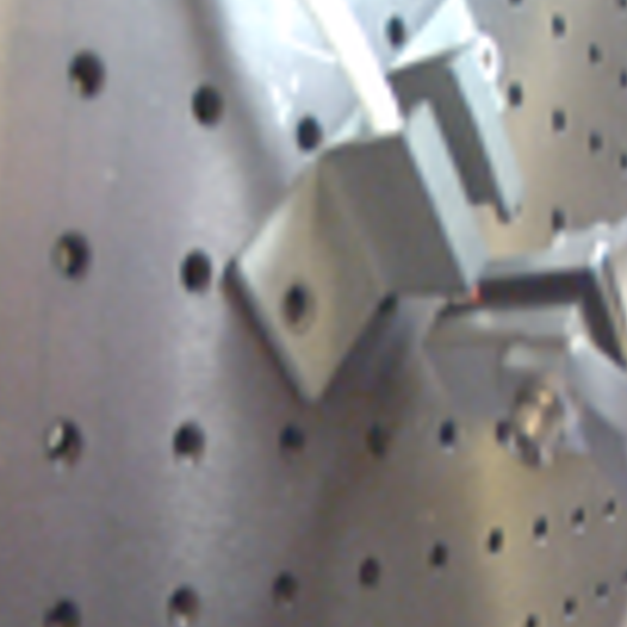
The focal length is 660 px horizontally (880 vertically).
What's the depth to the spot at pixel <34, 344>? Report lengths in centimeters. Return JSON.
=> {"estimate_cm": 10.4}
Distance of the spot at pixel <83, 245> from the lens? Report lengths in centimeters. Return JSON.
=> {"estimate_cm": 11.2}
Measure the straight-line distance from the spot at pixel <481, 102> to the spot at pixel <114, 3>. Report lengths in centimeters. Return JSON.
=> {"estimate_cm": 7.4}
